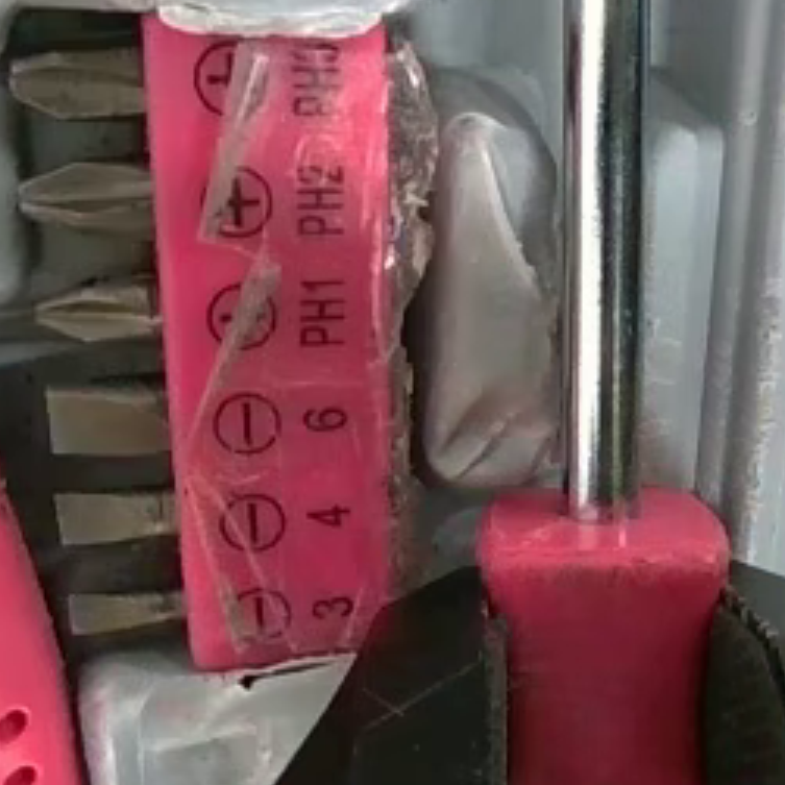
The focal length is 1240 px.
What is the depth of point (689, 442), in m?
0.10
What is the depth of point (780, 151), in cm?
9.3
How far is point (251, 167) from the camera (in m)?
0.08
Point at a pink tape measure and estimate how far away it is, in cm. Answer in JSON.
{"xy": [270, 129], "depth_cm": 8.1}
